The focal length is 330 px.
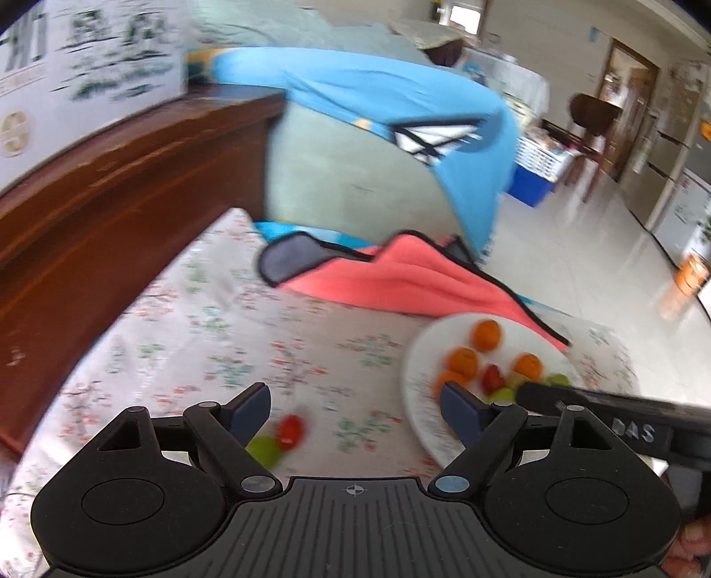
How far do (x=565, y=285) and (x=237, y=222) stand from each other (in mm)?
1178

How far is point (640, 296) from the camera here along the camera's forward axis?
1.191m

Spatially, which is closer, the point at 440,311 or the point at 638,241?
the point at 440,311

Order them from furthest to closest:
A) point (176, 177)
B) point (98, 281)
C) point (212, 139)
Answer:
point (212, 139)
point (176, 177)
point (98, 281)

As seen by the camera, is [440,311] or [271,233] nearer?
[440,311]

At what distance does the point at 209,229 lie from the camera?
0.345m

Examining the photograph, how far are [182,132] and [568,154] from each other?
1728mm

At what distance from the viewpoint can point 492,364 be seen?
0.289 m

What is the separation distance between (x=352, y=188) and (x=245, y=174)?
0.141 meters

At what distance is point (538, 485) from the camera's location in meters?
0.054

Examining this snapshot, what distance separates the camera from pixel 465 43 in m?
1.465

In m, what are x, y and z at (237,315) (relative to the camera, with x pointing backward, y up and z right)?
(-0.315, -0.008, -0.118)

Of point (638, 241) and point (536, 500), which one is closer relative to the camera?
point (536, 500)

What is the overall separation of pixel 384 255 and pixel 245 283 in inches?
6.44

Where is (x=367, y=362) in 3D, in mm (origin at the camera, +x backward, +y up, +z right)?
(-298, -50, 10)

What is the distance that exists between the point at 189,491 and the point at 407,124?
1.278 feet

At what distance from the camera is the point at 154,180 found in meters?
0.238

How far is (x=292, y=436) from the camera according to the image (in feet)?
0.726

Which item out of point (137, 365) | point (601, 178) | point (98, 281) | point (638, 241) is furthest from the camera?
point (601, 178)

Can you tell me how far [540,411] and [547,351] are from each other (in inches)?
7.11

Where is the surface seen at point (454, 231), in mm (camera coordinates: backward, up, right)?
(-403, 97, 124)

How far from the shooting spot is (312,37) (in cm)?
69.7

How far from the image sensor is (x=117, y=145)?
172 mm
